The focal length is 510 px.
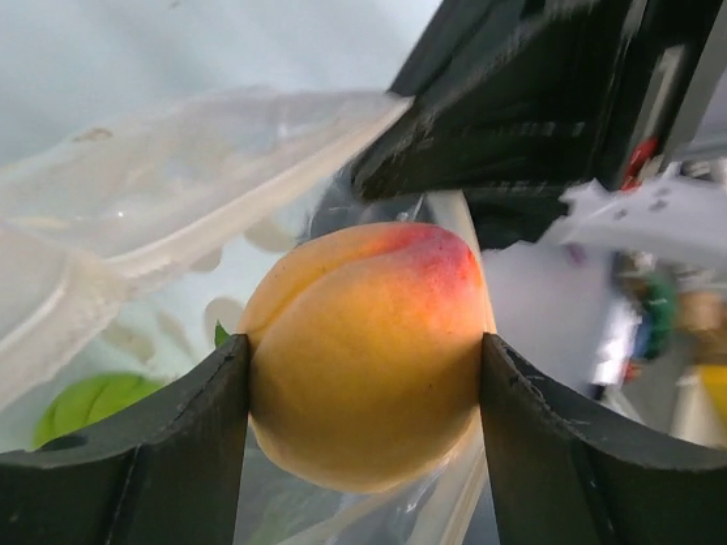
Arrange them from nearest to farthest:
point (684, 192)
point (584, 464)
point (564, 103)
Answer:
point (584, 464) → point (564, 103) → point (684, 192)

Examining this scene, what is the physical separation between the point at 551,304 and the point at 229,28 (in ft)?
1.709

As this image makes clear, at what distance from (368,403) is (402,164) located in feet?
0.272

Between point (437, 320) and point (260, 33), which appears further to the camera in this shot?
point (260, 33)

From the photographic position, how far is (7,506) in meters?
0.048

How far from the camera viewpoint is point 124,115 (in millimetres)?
305

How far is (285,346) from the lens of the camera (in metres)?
0.124

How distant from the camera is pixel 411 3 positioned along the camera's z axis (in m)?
0.486

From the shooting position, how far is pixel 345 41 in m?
0.427

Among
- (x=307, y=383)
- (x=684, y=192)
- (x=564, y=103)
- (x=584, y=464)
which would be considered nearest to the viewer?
(x=584, y=464)

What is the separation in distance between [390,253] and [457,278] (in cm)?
1.9

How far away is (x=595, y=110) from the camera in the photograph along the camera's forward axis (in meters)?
0.157

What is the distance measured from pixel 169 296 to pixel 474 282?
241mm

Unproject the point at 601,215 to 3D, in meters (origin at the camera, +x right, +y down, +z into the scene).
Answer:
(0.166, -0.040, 0.353)

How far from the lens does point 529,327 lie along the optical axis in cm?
64.0

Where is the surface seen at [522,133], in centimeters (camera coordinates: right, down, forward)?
(5.1, -4.5, 16.5)

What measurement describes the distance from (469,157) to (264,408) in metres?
0.103

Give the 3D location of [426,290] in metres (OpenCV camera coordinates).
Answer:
(0.015, 0.004, 0.127)

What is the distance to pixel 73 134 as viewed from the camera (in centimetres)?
28.6

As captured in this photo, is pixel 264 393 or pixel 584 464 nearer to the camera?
pixel 584 464

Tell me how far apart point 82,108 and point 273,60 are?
143 mm

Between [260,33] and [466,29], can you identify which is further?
[260,33]

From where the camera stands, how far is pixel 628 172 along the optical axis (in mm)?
162
